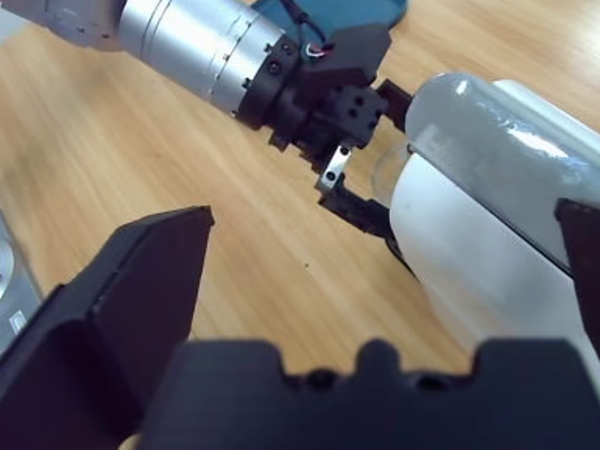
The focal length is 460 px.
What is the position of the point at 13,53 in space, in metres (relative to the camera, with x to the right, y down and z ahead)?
(-0.409, -0.247, 0.742)

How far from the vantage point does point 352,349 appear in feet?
1.295

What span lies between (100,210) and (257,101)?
32.4 centimetres

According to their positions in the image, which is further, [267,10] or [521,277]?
[267,10]

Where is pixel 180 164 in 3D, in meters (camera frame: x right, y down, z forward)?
(-0.132, -0.068, 0.547)

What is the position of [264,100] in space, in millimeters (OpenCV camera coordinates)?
(-22, -79, 303)

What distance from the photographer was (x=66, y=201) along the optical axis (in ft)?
1.906

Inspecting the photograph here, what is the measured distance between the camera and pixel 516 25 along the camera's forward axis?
47.0 cm

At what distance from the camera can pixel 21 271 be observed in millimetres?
545

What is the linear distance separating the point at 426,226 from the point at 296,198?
27.3cm

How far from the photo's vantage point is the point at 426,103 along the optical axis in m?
0.206

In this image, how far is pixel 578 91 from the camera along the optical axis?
416 millimetres

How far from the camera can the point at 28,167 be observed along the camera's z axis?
62.7cm

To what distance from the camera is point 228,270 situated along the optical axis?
0.471 m

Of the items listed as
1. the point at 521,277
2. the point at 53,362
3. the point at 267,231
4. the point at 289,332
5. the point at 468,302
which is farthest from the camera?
the point at 267,231

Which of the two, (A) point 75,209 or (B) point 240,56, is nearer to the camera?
(B) point 240,56

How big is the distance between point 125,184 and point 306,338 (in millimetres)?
289

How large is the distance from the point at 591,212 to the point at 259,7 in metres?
0.591

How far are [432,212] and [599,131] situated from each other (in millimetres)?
297

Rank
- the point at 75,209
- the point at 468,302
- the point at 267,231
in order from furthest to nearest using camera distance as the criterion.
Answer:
the point at 75,209 > the point at 267,231 > the point at 468,302

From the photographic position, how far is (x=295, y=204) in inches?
18.70

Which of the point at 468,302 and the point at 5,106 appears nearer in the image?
the point at 468,302

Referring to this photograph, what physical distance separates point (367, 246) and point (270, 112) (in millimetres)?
173
